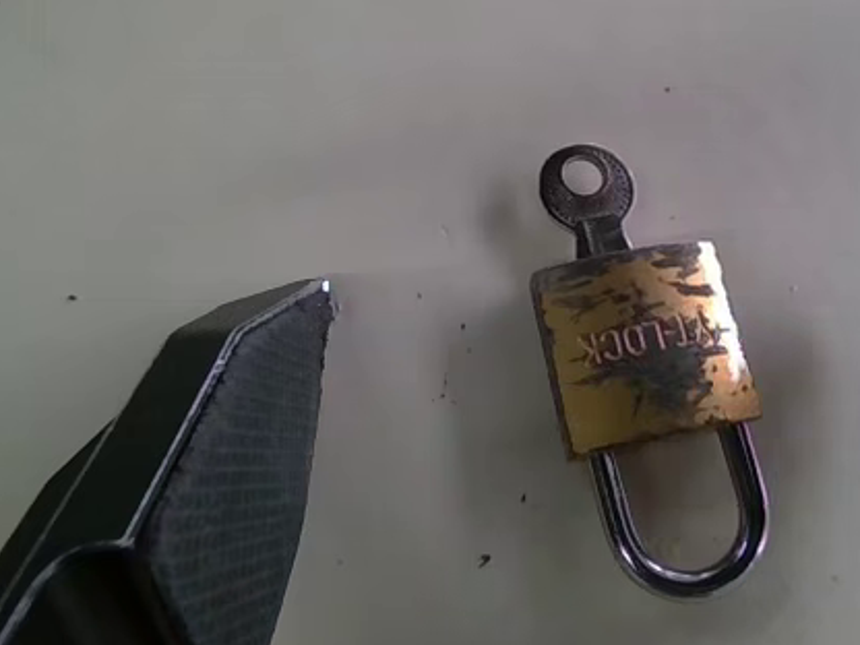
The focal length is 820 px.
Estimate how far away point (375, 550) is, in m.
0.10
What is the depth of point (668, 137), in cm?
12.1
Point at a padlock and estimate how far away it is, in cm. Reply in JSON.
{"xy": [637, 325], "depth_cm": 9.6}
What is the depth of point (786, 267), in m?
0.11
